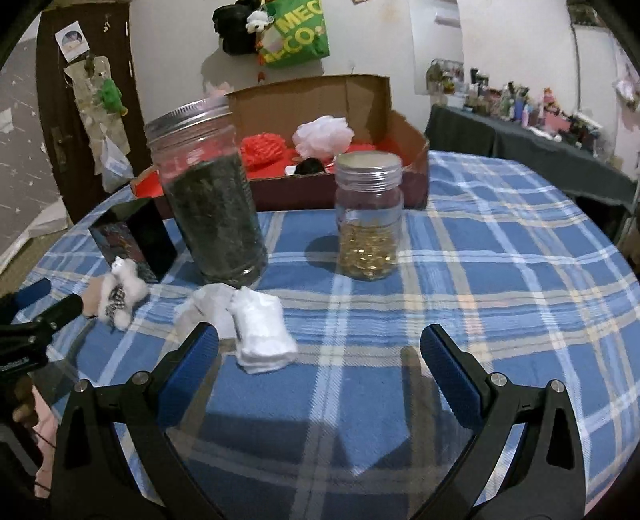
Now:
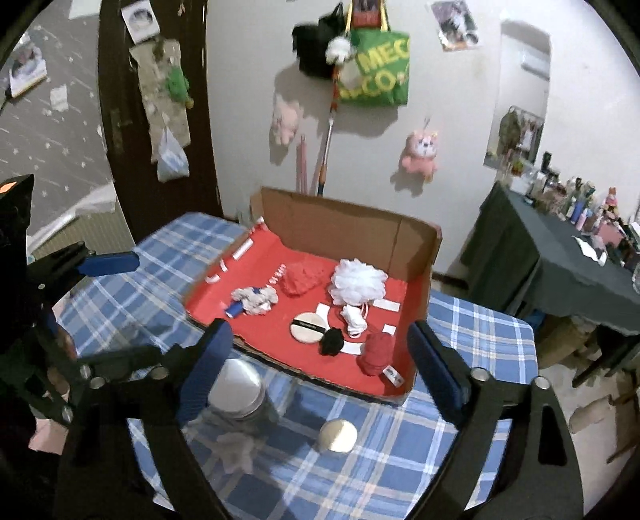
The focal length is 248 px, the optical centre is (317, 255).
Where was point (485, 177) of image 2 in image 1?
[421, 106]
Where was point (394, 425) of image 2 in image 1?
[434, 221]
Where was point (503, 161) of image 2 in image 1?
[433, 88]
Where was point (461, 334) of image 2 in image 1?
[449, 163]
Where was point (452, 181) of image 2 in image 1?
hidden
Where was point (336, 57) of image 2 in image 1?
[256, 26]
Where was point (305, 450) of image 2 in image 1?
[326, 278]
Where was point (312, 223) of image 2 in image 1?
[261, 114]
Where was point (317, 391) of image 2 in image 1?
[310, 212]
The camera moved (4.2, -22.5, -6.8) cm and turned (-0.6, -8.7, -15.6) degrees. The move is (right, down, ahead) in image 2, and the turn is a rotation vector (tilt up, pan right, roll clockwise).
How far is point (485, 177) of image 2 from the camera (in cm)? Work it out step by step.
Match in image 1: (421, 106)
Lens distortion: too large to triangulate
Depth by eye ~ 102.3 cm
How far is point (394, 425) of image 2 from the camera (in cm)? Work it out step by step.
Match in image 1: (434, 221)
Lens distortion: too large to triangulate
Depth by eye ~ 26.2 cm
